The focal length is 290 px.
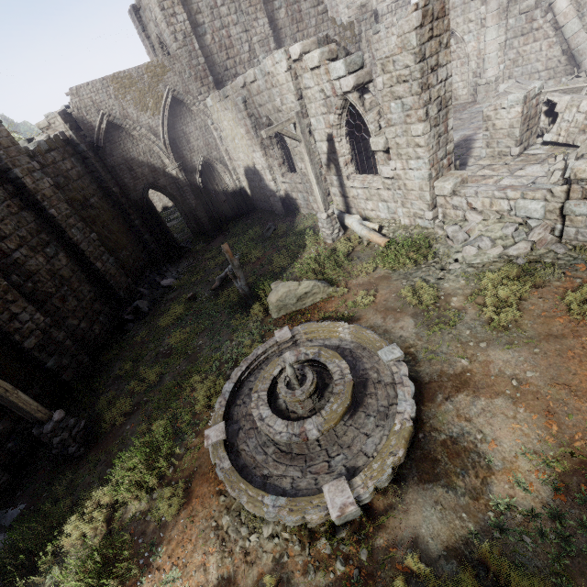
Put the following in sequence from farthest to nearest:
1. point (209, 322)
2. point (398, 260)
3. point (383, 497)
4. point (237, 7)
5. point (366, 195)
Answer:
point (237, 7) → point (366, 195) → point (209, 322) → point (398, 260) → point (383, 497)

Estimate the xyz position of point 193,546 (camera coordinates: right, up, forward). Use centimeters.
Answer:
(-169, -425, 494)

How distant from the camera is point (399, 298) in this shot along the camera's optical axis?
7.70 meters

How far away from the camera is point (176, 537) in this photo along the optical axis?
5164 millimetres

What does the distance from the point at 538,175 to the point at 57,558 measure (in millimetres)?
15936

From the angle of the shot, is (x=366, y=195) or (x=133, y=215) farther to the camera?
(x=133, y=215)

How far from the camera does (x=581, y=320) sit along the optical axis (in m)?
5.43

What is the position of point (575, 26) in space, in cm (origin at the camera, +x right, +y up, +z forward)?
(1356, 1285, 1411)

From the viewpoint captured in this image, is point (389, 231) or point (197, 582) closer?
point (197, 582)

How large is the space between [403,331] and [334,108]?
8538 mm

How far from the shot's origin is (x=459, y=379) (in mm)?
5406

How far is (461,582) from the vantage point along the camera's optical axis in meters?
3.40

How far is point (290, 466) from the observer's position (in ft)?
16.5

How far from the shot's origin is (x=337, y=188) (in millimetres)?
13016

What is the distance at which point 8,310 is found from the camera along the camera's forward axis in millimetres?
9172

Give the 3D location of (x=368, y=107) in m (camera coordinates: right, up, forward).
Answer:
(2.49, 6.19, 9.78)

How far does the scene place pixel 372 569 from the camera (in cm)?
390

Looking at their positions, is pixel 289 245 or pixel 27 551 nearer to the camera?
pixel 27 551

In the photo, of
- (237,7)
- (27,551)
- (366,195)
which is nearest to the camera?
(27,551)

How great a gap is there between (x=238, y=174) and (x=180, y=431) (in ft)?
59.8

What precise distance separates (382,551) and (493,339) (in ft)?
13.6

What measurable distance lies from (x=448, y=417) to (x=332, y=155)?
10590 millimetres

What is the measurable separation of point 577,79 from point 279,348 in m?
19.2
